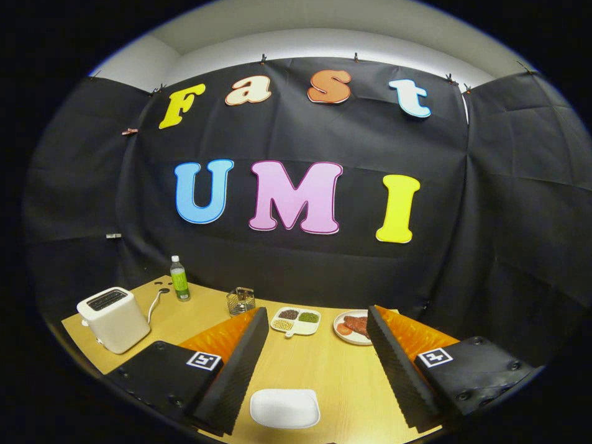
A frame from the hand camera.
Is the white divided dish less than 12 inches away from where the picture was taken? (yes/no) No.
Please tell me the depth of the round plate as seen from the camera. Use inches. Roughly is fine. 23
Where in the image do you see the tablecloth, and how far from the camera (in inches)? No tablecloth in view.
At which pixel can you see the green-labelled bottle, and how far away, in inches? (179,279), 27 inches
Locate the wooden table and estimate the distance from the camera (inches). (326,371), 14 inches
